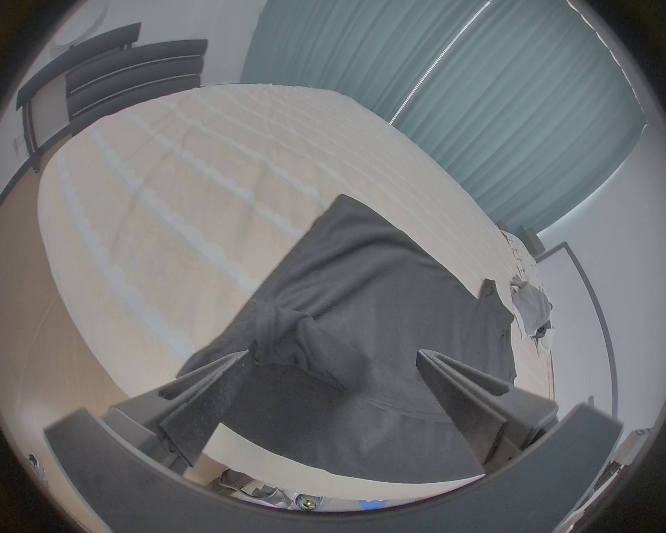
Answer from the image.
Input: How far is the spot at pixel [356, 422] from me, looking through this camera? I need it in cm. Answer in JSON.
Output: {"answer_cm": 12.9}
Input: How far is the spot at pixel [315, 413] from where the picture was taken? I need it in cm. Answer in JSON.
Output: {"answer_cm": 12.1}
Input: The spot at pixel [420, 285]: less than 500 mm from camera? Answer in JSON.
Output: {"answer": true}
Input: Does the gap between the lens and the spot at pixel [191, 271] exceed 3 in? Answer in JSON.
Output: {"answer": true}
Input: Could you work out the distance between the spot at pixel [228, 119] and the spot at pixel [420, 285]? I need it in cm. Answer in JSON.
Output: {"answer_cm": 45.4}
